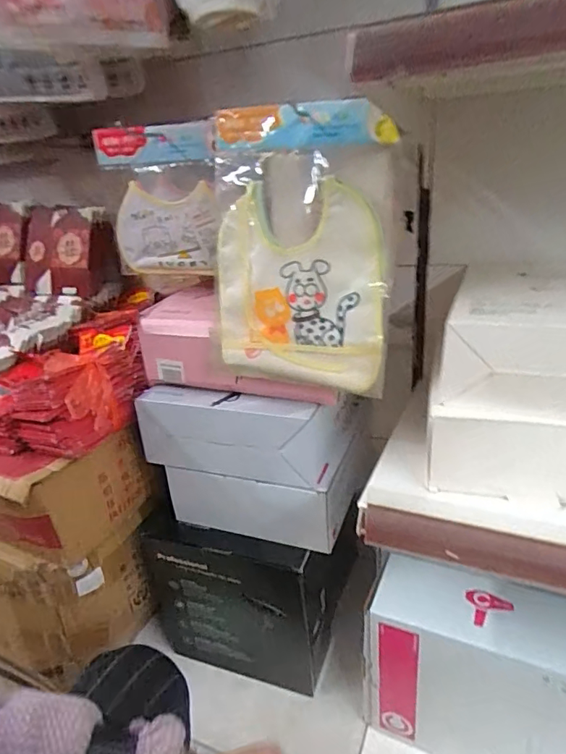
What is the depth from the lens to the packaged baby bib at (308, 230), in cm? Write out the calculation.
Edge pixels: (306, 102), (306, 382)
Real size across the line of sight ≈ 30.1 cm
Size in pixels = 382 - 102 = 280 px
Focal length ≈ 490 px
Distance = focal length * real size / size in pixels = 490 * 30.1 / 280 = 52.7 cm
